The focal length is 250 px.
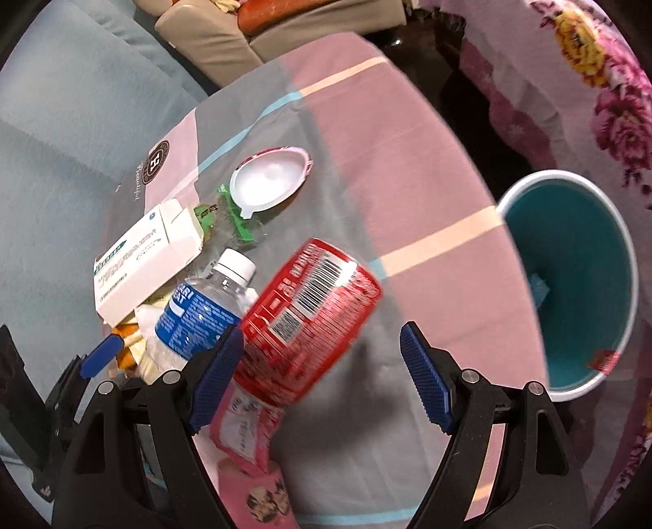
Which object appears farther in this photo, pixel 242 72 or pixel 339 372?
pixel 242 72

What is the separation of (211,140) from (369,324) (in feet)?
0.952

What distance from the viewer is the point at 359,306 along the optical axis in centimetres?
12.9

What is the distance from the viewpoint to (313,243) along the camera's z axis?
13.9cm

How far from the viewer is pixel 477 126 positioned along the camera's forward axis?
0.636m

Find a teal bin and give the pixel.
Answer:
[570,285]

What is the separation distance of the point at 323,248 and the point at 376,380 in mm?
98

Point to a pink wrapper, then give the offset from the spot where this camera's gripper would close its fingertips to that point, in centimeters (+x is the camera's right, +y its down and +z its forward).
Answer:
[248,439], offset (-5.7, 9.9, 2.2)

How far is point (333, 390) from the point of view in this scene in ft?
0.545

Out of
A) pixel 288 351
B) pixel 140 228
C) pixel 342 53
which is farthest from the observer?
pixel 342 53

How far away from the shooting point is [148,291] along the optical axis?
177mm

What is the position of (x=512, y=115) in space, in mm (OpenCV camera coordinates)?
(395, -307, 339)

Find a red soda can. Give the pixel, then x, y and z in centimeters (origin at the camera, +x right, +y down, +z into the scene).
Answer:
(307,322), at (-0.7, 2.9, 12.2)

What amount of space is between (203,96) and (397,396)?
3.924 feet

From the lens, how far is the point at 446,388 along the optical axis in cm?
6.7

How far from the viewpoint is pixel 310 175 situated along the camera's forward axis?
0.672ft

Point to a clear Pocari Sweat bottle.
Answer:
[203, 305]

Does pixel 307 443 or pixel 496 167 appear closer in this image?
pixel 307 443

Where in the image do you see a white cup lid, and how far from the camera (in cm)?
(268, 181), 20.2 cm

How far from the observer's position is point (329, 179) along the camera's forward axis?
7.76 inches

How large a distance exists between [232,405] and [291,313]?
10.0 cm

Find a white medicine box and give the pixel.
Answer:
[146, 260]

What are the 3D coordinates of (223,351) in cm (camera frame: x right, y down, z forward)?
(-3.9, 3.5, 8.9)
